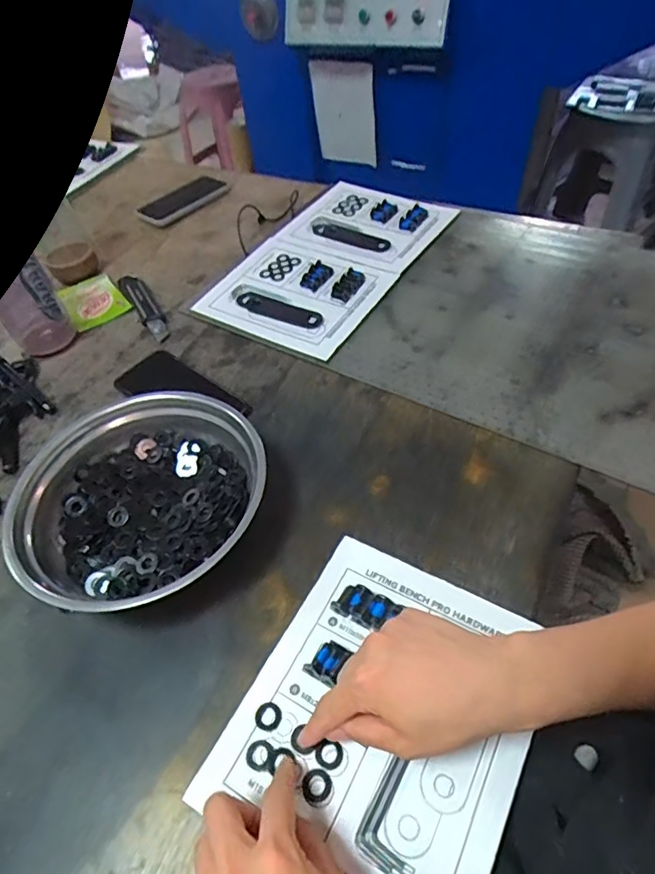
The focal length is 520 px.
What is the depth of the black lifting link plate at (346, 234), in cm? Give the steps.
Opposite edges: (311, 225), (389, 248)
Actual size ≈ 12.1 cm
Size in pixels = √((389 - 311)² + (248 - 225)²) = 81 px
Distance from the camera = focal length · actual size / size in pixels = 520 · 12.1 / 81 = 77.7 cm
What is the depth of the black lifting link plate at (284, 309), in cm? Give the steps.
Opposite edges: (236, 297), (321, 323)
Actual size ≈ 11.8 cm
Size in pixels = √((321 - 236)² + (323 - 297)²) = 89 px
Distance from the camera = focal length · actual size / size in pixels = 520 · 11.8 / 89 = 68.9 cm
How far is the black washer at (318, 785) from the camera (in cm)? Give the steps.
Opposite edges: (316, 769), (316, 806)
Actual size ≈ 2.5 cm
Size in pixels = 806 - 769 = 37 px
Distance from the camera = focal length · actual size / size in pixels = 520 · 2.5 / 37 = 35.1 cm
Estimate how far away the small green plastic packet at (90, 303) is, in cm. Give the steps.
Opposite edges: (69, 317), (120, 290)
Actual size ≈ 8.1 cm
Size in pixels = √((120 - 69)² + (317 - 290)²) = 58 px
Distance from the camera = focal length · actual size / size in pixels = 520 · 8.1 / 58 = 72.6 cm
